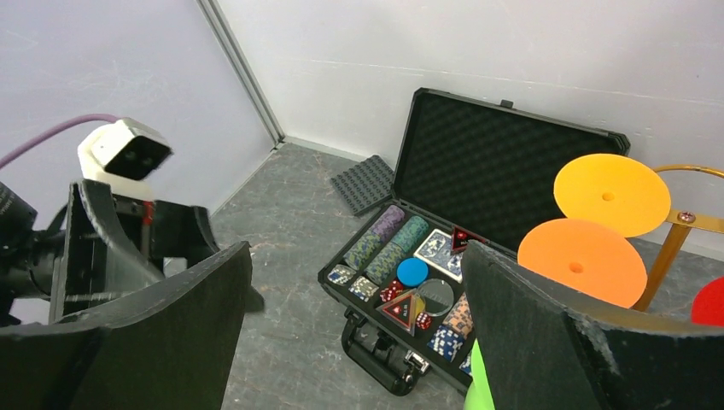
1. Work out which of the surface at x=198, y=120 and the surface at x=584, y=132 is closer to the camera. Answer in JSON.
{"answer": "surface at x=584, y=132"}
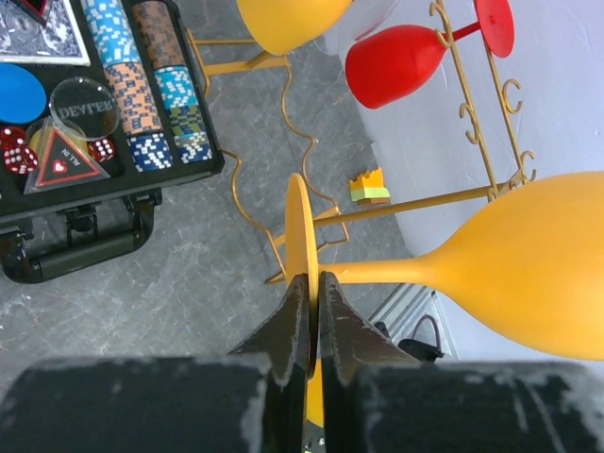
2. Work out which of the surface at x=129, y=272 and the surface at x=427, y=320 is closer to the camera. Answer in JSON.
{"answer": "surface at x=129, y=272"}
